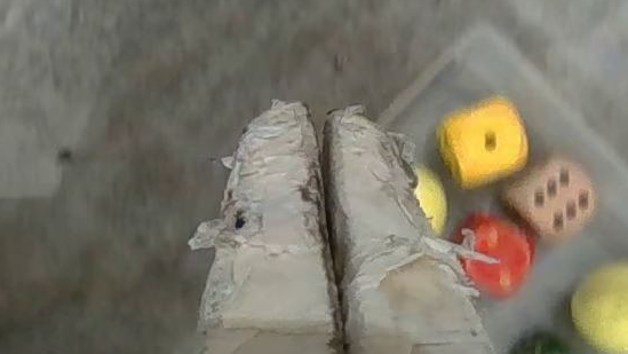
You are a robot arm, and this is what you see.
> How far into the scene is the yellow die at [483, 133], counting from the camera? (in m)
0.502 m
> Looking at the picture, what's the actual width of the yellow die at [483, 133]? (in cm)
5.7 cm
